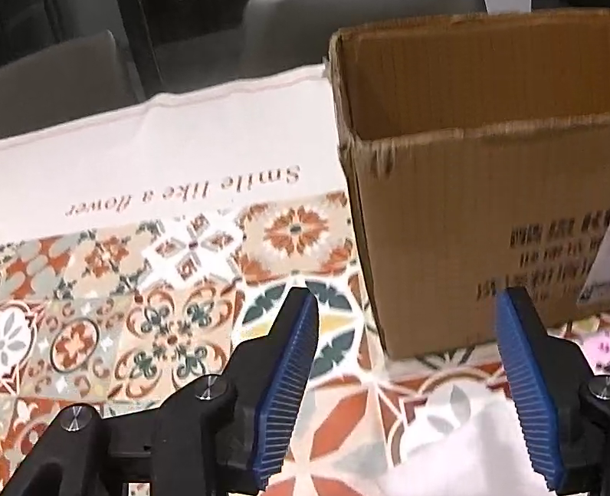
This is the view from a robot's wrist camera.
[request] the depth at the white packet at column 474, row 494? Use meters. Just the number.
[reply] 0.203
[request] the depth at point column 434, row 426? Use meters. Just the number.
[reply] 0.237
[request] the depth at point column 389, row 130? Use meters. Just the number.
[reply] 0.319
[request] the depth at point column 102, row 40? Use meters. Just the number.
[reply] 0.664
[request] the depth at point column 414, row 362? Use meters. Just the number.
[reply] 0.270
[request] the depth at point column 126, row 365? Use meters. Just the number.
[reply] 0.314
